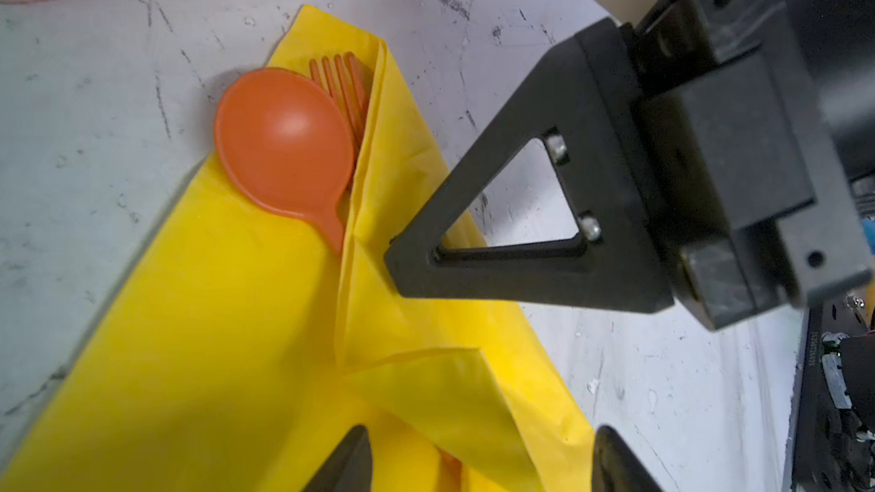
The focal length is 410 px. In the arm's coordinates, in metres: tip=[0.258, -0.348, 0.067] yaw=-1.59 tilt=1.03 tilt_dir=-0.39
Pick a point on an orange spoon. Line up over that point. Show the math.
Orange spoon: pixel (284, 142)
Going straight down, the gripper lands at: (404, 449)
Gap right in the picture ~ -0.054 m
Gap up in the picture ~ 0.081 m
Picture right, in the arm's axes = (cos(yaw), sin(yaw)) = (cos(-1.59), sin(-1.59)) = (-0.019, -1.000)
Picture up, in the arm's axes = (-sin(yaw), cos(yaw)) = (1.000, -0.019)
Move = gap right * picture right + gap up * picture up = -0.054 * (-0.019, -1.000) + 0.081 * (1.000, -0.019) = (0.082, 0.052) m
New position = tip + move = (0.258, -0.348) + (0.082, 0.052) = (0.340, -0.296) m
Distance to move = sqrt(0.082**2 + 0.052**2) = 0.097 m
Lined up to begin with (within 0.02 m)? 0.097 >= 0.02, so no
